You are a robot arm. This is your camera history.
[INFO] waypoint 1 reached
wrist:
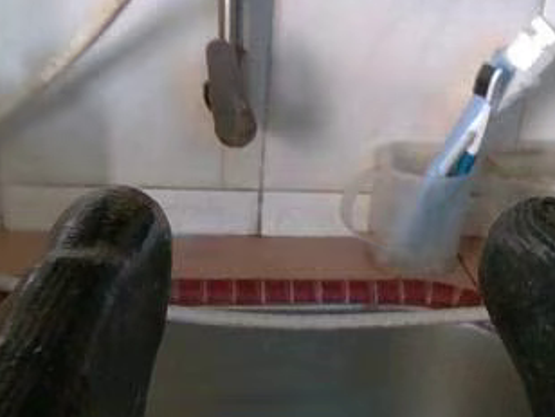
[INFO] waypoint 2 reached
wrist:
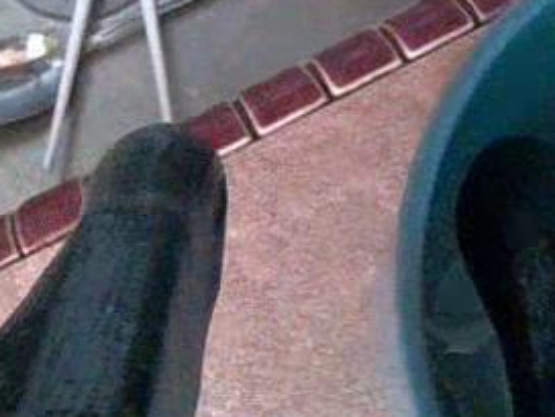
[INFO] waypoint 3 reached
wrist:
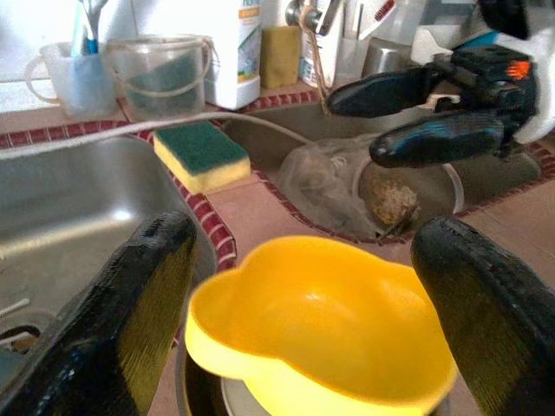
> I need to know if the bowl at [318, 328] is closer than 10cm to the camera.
No
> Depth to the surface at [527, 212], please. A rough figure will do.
37cm
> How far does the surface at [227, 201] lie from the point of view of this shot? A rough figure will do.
34cm
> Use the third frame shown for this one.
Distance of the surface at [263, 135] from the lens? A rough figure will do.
55cm
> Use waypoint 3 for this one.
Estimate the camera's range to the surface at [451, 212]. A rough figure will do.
56cm
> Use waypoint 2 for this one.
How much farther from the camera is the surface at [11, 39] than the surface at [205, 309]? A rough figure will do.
28cm
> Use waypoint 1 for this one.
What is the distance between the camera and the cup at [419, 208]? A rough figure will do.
48cm
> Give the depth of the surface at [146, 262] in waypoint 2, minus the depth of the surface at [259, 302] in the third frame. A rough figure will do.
-13cm
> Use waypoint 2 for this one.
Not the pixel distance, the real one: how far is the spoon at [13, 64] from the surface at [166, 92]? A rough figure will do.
7cm
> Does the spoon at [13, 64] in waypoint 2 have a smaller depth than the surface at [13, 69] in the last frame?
Yes
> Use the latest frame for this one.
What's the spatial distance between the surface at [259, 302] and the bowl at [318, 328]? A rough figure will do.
4cm
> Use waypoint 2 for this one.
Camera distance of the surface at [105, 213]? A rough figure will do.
8cm
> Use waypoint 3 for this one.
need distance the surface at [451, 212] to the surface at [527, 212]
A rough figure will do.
19cm
